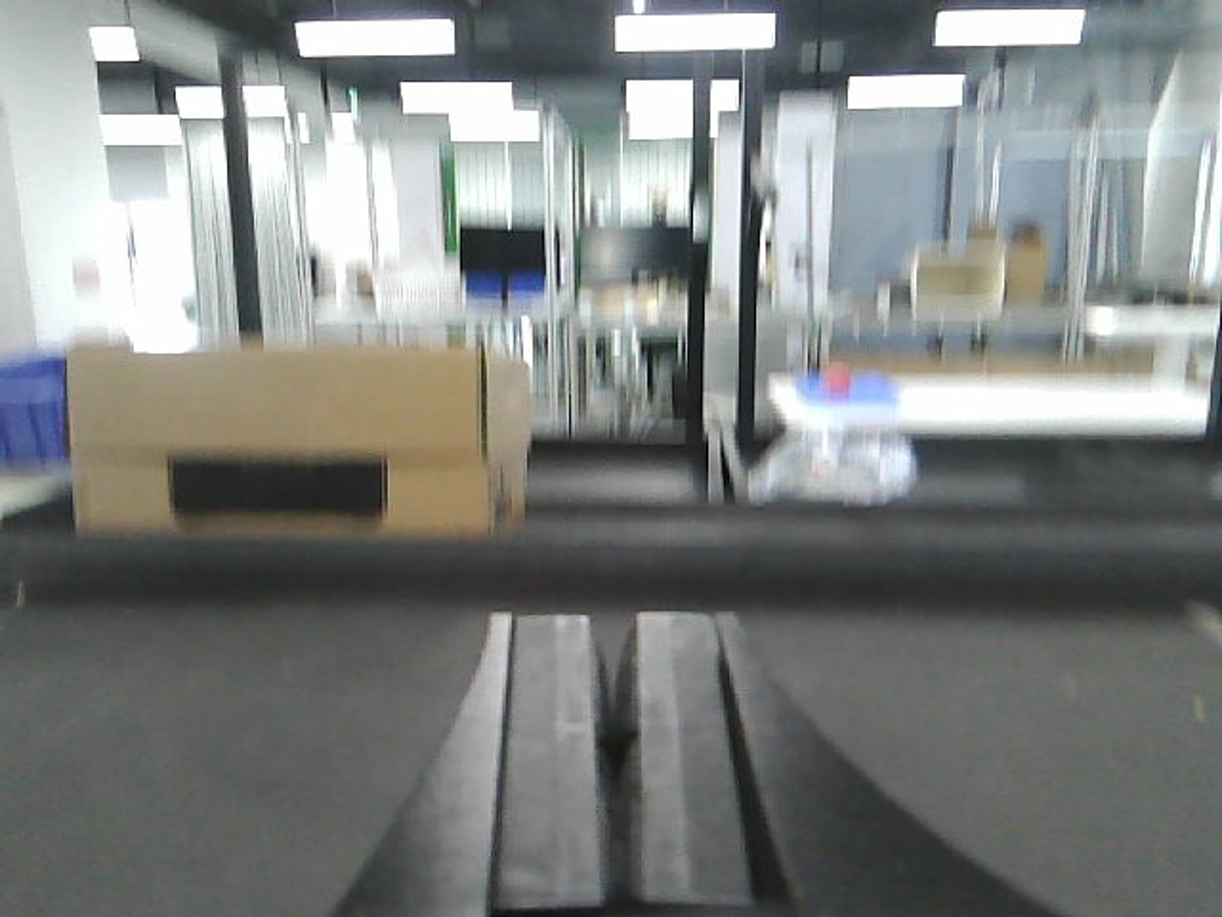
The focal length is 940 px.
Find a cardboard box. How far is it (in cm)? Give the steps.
Location: (363, 440)
Opposite edges: (71, 441), (527, 441)
Apparent size = 527 - 71 = 456 px
True size ~ 50.6 cm
Depth = focal length * true size / apparent size = 940 * 50.6 / 456 = 104.3 cm
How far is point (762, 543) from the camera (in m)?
0.99
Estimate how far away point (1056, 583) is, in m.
0.97
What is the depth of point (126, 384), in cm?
103.8
